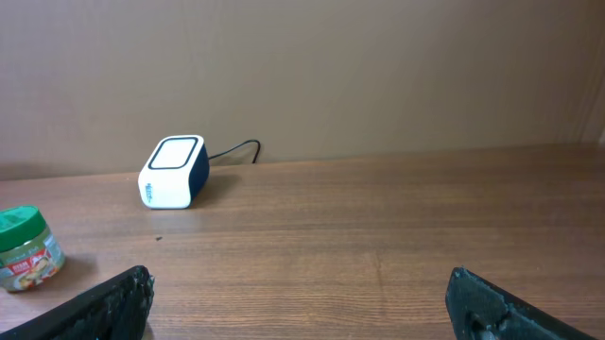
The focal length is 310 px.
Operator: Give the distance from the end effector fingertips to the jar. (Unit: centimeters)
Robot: 41.4 centimeters away.
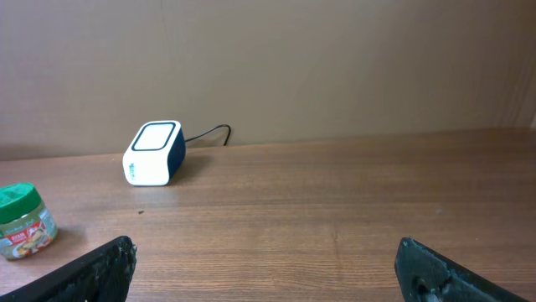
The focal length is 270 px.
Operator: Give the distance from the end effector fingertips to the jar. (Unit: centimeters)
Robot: 41.5 centimeters away.
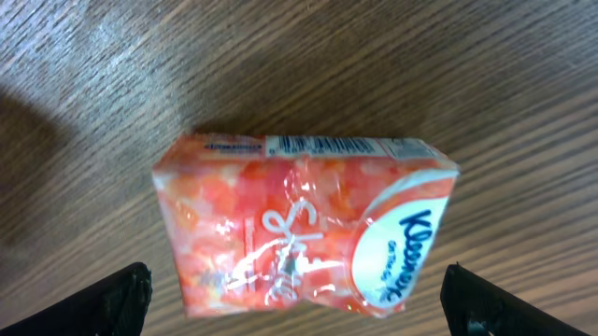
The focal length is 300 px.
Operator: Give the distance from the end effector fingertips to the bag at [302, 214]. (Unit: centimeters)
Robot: 3.2 centimeters away.
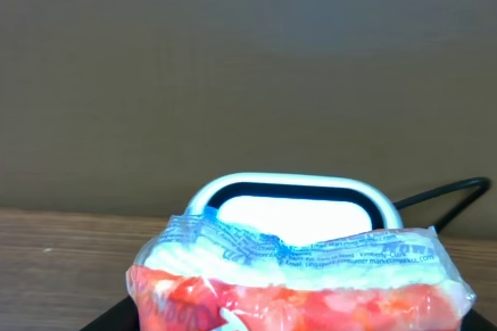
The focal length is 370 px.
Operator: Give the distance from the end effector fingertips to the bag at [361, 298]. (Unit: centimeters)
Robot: 3.3 centimeters away.
